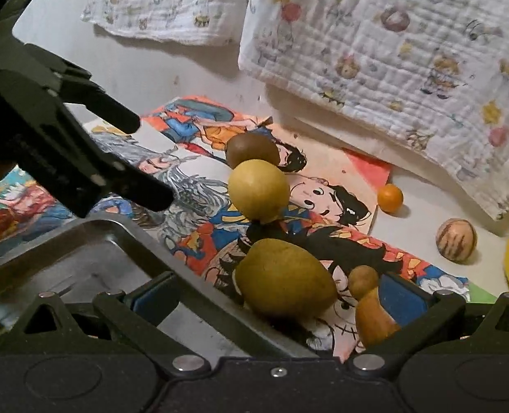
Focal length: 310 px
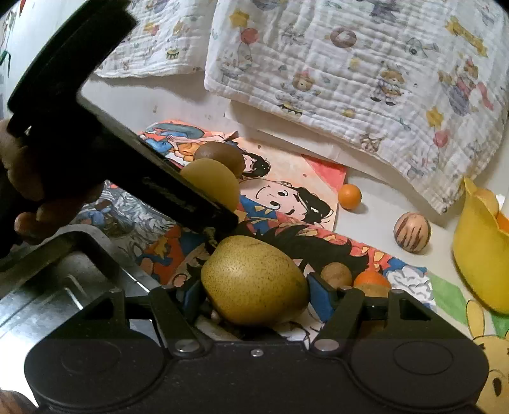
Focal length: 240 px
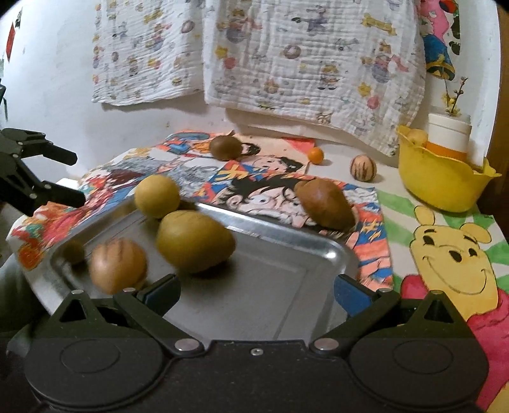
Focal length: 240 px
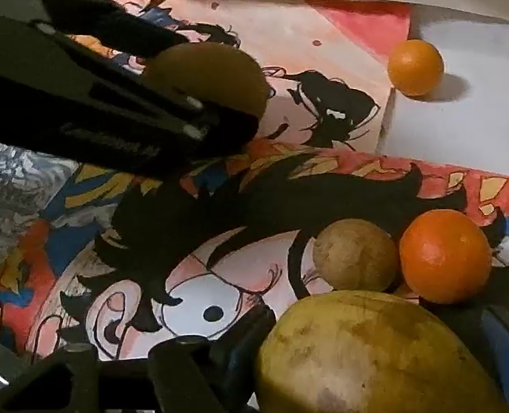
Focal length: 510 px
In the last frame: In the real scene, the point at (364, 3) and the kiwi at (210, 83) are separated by 18.1 centimeters, point to point.
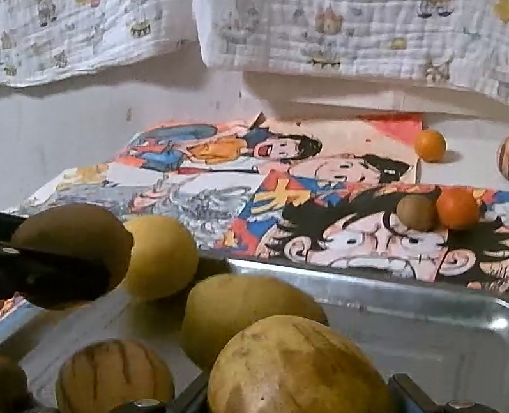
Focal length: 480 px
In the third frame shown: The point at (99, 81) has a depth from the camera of 58.8 centimeters.
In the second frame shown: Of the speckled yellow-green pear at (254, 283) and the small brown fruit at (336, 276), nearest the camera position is the speckled yellow-green pear.
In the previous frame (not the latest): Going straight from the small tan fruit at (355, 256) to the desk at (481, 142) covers 12.8 centimeters.
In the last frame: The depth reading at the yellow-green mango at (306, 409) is 9.8 centimeters.
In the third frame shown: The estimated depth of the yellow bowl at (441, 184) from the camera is 27.9 centimeters.
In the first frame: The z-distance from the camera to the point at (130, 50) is 57.1 centimeters.
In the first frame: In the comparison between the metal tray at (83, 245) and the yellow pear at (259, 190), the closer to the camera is the metal tray.
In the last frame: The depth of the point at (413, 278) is 26.8 centimeters.
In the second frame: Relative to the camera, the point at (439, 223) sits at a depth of 31.6 centimeters.
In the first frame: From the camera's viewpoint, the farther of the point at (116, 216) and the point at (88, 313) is the point at (116, 216).
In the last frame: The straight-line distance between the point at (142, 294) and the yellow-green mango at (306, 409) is 21.2 centimeters.
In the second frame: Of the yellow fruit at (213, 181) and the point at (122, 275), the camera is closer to the point at (122, 275).
